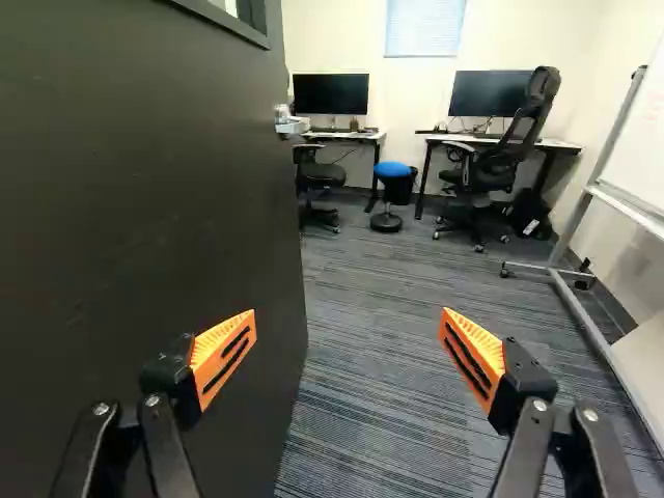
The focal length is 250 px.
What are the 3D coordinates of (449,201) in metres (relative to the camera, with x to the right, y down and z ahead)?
(1.247, -0.662, 2.826)

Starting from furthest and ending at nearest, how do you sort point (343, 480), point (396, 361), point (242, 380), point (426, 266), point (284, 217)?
point (426, 266)
point (396, 361)
point (343, 480)
point (284, 217)
point (242, 380)

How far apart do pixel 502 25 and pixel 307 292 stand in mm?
2769

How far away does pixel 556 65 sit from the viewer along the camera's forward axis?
2097mm

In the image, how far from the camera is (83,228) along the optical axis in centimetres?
18.0

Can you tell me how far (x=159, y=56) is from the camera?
0.225 m

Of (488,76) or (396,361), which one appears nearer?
(396,361)

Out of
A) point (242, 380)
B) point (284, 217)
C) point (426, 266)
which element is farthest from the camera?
point (426, 266)

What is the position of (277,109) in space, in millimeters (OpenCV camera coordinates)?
(-125, -300, 494)

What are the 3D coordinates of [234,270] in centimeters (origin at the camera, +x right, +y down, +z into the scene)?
(-17.1, 1.7, 40.3)

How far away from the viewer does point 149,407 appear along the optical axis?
0.331 ft

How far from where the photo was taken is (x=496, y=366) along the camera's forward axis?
12.1cm

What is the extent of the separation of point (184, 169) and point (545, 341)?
1698 mm

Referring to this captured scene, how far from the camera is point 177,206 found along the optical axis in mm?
269

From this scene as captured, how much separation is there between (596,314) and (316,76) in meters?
3.036

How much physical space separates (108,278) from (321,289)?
145.5 centimetres

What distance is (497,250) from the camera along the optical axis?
208.5 cm

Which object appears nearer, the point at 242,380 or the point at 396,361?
the point at 242,380

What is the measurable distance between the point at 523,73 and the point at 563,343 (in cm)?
220.4

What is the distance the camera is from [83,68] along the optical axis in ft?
0.542

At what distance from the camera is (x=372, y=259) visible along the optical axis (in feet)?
6.417

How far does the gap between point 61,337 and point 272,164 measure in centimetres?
41.7
